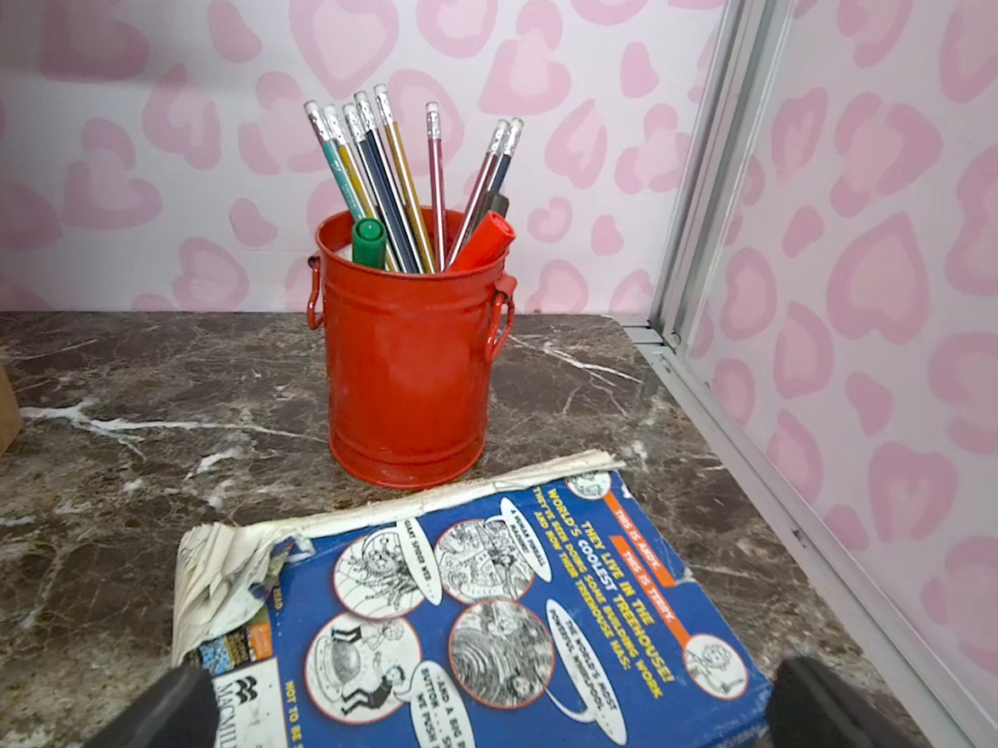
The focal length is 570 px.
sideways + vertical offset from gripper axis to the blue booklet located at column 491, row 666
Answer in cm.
0.2cm left, then 8.7cm down
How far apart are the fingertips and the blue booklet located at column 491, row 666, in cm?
around 11.5cm
